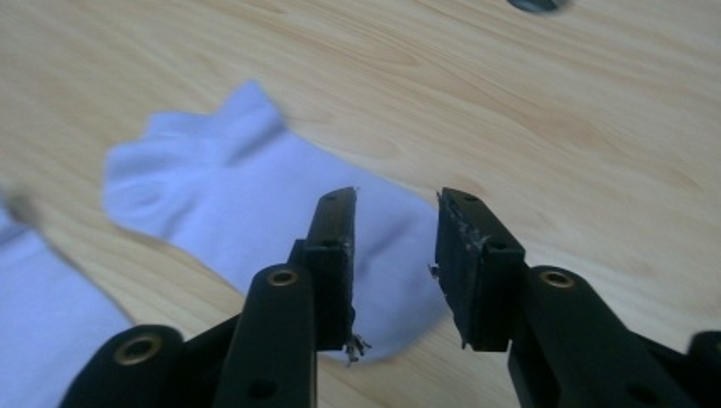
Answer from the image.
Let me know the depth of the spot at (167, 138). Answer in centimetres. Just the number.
20.2

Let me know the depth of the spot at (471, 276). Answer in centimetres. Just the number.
7.8

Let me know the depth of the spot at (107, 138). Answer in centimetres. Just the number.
20.4

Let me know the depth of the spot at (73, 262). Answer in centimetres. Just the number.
17.4

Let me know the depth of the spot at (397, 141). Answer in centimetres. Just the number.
20.4

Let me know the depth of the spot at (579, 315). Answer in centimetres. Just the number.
6.0

